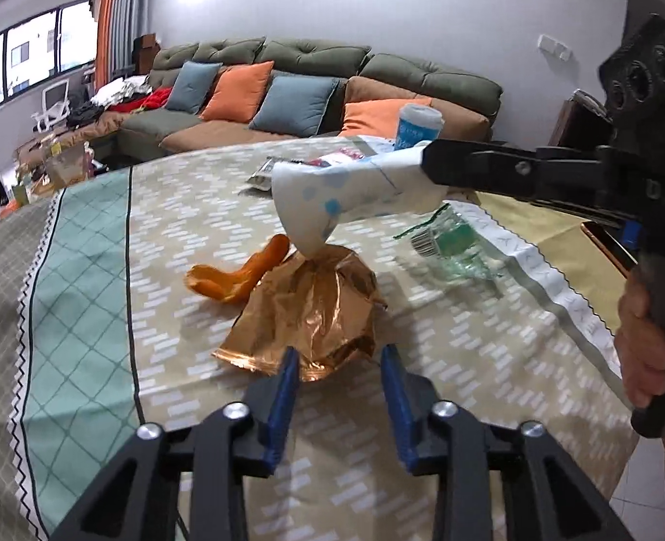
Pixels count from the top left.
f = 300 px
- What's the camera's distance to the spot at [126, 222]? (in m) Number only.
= 0.20
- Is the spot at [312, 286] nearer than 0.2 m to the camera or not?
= yes
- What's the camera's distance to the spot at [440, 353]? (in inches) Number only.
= 6
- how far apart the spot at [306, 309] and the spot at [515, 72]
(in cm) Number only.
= 161
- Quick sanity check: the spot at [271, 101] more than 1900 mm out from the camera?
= no
